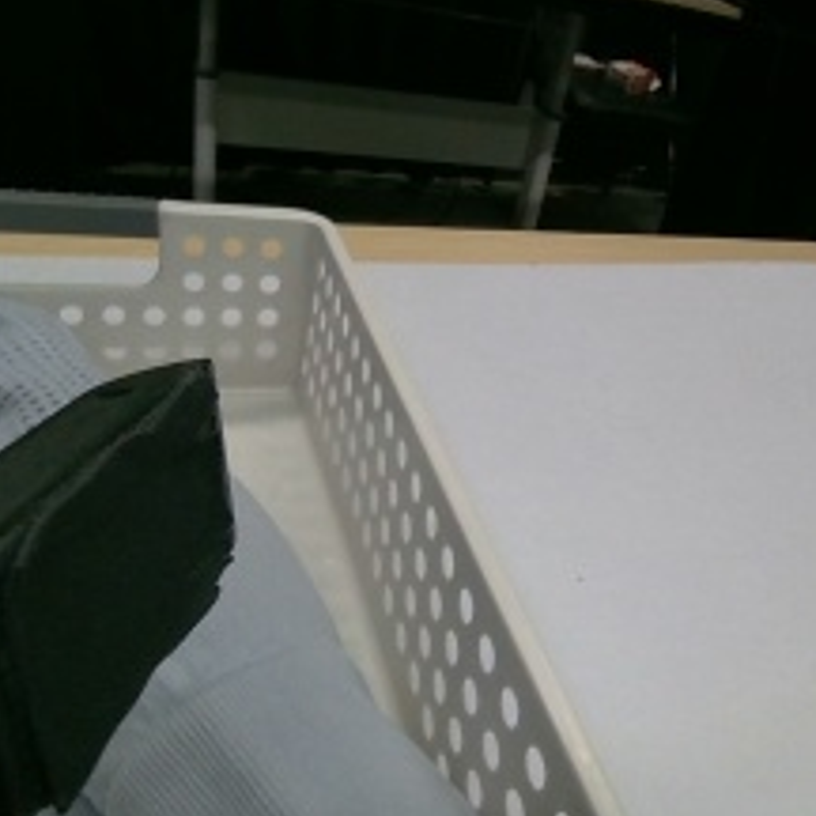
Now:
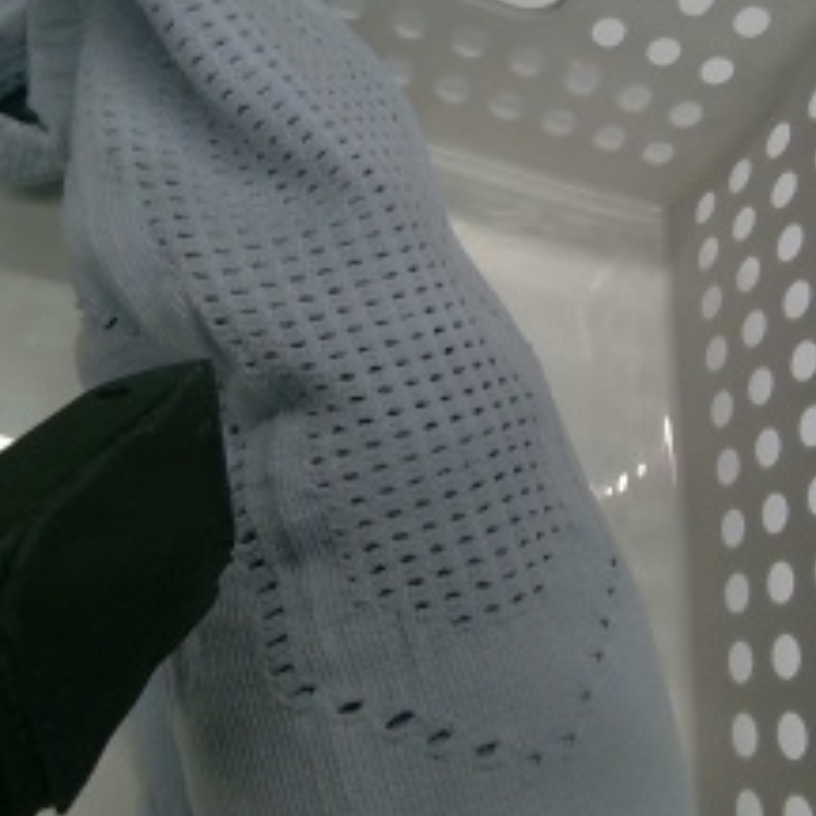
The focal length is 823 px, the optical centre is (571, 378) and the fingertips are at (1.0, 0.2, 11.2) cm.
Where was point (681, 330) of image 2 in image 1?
[318, 449]
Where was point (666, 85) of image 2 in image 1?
[245, 302]
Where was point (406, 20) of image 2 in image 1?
[69, 312]
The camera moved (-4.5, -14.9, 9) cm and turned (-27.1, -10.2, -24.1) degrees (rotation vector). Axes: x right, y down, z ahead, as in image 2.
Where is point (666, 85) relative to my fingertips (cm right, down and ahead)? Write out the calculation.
Match in image 1: (245, 302)
Lens distortion: small
With the camera's turn undone = (245, 302) rotated by (27.1, 10.2, 24.1) degrees = (511, -243)
Disparity in y = -243 - 85 = -328 px
Pixels from centre = -243 - 378 = -621 px
Depth = (focal length * move down - pixels from centre * move ahead) / disparity = (823 * (-14.9) - (-621) * 9) / (-328) = (-12262.7 - (-5589)) / (-328) = -6673.7 / (-328) = 20.3 cm
Right of the camera = (x - centre x) * depth / focal length = (666 - 571) * 20.3 / 823 = 2.3 cm
Down from the camera = (y - centre y) * depth / focal length = (85 - 378) * 20.3 / 823 = -7.2 cm
Offset = (right, down, depth) - fingertips = (2.3, -7.2, 20.3) - (1.0, 0.2, 11.2) = (1.3, -7.4, 9.1) cm
If I closed now, would that point be between the fingertips? no
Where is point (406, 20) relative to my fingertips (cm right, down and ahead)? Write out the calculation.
Match in image 1: (69, 312)
Lens distortion: small
With the camera's turn undone = (69, 312) rotated by (27.1, 10.2, 24.1) degrees = (329, -305)
Disparity in y = -305 - 20 = -325 px
Pixels from centre = -305 - 378 = -683 px
Depth = (focal length * move down - pixels from centre * move ahead) / disparity = (823 * (-14.9) - (-683) * 9) / (-325) = (-12262.7 - (-6147)) / (-325) = -6115.7 / (-325) = 18.8 cm
Right of the camera = (x - centre x) * depth / focal length = (406 - 571) * 18.8 / 823 = -3.8 cm
Down from the camera = (y - centre y) * depth / focal length = (20 - 378) * 18.8 / 823 = -8.2 cm
Offset = (right, down, depth) - fingertips = (-3.8, -8.2, 18.8) - (1.0, 0.2, 11.2) = (-4.8, -8.4, 7.6) cm
If I closed now, would that point be between the fingertips? no
